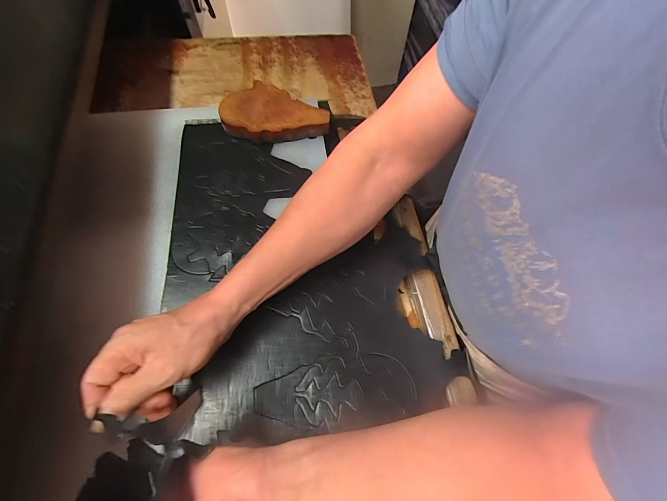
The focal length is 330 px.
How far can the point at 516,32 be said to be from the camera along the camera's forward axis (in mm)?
211

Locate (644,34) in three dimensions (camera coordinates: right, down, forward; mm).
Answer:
(142, -99, 149)

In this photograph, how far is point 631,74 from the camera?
0.497 feet

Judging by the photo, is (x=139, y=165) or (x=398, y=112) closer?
(x=398, y=112)

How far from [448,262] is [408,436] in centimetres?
18.9

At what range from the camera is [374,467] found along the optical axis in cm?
23.8

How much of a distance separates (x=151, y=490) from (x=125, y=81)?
0.621 m

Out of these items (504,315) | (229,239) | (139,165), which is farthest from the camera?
(139,165)

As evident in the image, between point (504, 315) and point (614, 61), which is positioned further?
point (504, 315)

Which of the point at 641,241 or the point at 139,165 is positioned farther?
the point at 139,165

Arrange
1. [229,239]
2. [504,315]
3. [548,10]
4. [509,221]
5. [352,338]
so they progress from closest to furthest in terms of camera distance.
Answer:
[548,10] < [509,221] < [504,315] < [352,338] < [229,239]

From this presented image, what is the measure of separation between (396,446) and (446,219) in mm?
226

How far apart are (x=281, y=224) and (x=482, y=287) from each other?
201 mm

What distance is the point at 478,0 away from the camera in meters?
0.236

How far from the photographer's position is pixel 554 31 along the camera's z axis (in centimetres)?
19.0

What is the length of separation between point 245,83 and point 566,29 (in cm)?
53.1

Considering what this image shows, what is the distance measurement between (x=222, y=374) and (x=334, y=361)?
0.118 meters

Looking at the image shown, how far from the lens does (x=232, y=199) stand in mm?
436

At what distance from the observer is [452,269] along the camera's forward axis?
361mm

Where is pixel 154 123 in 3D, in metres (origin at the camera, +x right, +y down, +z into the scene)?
(-0.273, -0.193, 0.495)

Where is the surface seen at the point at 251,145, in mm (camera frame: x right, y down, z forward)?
(-121, -155, 480)

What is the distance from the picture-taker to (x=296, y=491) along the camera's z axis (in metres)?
0.225

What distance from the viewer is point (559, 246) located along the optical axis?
0.678 feet
